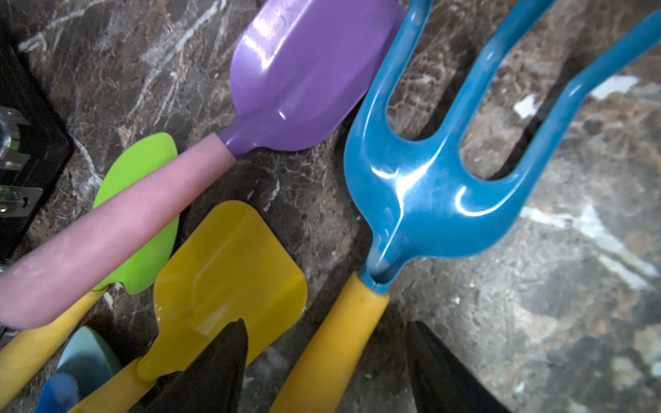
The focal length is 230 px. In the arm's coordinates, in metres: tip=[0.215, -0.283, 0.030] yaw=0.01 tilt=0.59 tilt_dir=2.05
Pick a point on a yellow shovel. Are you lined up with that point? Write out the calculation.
Yellow shovel: pixel (230, 277)
Going straight down, the gripper lands at: (325, 331)
Gap right in the image ~ -0.059 m
Gap up in the image ~ 0.013 m
Image right, in the arm's axes = (cos(yaw), sin(yaw)) = (cos(0.01), sin(0.01)) = (1.000, 0.010)
Image up, in the arm's axes = (-sin(yaw), cos(yaw)) = (-0.010, 1.000)
Move = gap right * image right + gap up * image up = -0.059 * (1.000, 0.010) + 0.013 * (-0.010, 1.000) = (-0.059, 0.012) m
Target = tip + move = (0.215, -0.283) + (-0.059, 0.012) = (0.156, -0.271) m
Distance to move = sqrt((-0.059)**2 + 0.012**2) = 0.060 m
Lined up (within 0.02 m)? 0.060 >= 0.02, so no
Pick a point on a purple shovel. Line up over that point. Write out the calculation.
Purple shovel: pixel (313, 48)
Going straight down, the gripper lands at: (325, 331)
Gap right in the image ~ -0.008 m
Gap up in the image ~ 0.120 m
Image right, in the arm's axes = (cos(yaw), sin(yaw)) = (cos(0.01), sin(0.01)) = (1.000, 0.010)
Image up, in the arm's axes = (-sin(yaw), cos(yaw)) = (-0.010, 1.000)
Move = gap right * image right + gap up * image up = -0.008 * (1.000, 0.010) + 0.120 * (-0.010, 1.000) = (-0.009, 0.120) m
Target = tip + move = (0.215, -0.283) + (-0.009, 0.120) = (0.206, -0.163) m
Distance to move = sqrt((-0.009)**2 + 0.120**2) = 0.120 m
Already lined up (within 0.02 m)? 0.120 >= 0.02, so no
